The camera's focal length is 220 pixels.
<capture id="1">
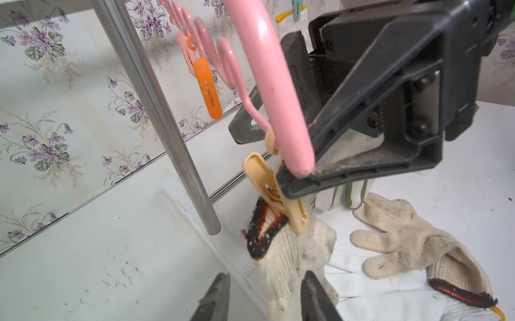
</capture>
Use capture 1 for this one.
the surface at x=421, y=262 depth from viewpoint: 29.7 cm
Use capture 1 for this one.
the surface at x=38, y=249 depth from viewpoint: 46.0 cm
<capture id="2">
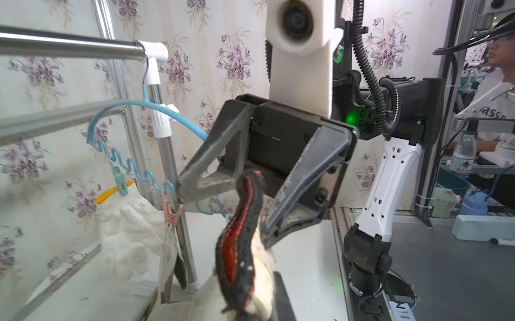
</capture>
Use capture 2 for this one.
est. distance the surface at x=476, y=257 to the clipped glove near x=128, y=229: 87.0 cm
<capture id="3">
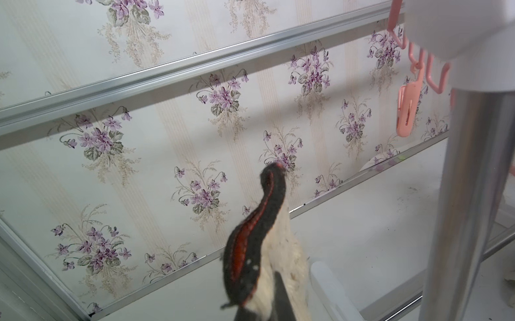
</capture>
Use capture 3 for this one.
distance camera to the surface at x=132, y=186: 42.9 cm
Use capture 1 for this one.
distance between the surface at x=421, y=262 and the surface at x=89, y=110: 69.9 cm
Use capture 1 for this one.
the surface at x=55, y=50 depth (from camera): 46.1 cm
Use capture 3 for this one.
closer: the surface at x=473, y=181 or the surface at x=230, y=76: the surface at x=473, y=181
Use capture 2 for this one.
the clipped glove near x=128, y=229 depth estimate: 49.8 cm
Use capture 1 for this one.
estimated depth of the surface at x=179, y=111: 68.1 cm
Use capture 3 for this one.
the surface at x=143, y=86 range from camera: 35.3 cm
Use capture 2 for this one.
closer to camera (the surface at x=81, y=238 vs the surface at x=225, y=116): the surface at x=225, y=116
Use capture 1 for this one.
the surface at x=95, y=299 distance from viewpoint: 36.1 cm
